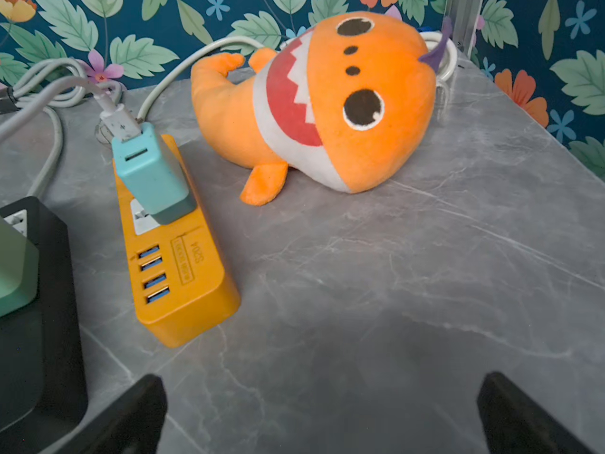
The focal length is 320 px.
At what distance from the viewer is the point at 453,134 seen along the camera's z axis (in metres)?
0.277

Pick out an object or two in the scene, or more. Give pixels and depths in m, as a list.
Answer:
- orange shark plush [335, 104]: 0.179 m
- teal adapter [151, 173]: 0.170 m
- orange strip [183, 276]: 0.177 m
- black strip [5, 366]: 0.163 m

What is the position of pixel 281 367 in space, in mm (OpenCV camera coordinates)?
(-11, 70, 178)

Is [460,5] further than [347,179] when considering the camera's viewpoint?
Yes

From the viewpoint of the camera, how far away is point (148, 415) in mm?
98

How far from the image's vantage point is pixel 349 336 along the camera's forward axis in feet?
0.599

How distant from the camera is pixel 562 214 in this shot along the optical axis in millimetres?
216

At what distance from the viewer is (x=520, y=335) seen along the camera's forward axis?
0.172 meters

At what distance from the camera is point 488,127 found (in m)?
0.280

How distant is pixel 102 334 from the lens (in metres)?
0.202

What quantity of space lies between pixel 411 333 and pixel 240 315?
10.0cm

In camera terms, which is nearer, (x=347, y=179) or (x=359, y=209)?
(x=347, y=179)

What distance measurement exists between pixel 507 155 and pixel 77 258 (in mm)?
341

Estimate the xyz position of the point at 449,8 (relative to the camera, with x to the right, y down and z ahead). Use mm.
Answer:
(187, -260, 386)

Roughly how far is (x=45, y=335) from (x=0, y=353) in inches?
0.76

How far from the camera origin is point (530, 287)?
186 mm

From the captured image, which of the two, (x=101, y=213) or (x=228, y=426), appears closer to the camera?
(x=228, y=426)

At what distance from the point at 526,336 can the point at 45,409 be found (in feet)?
0.787
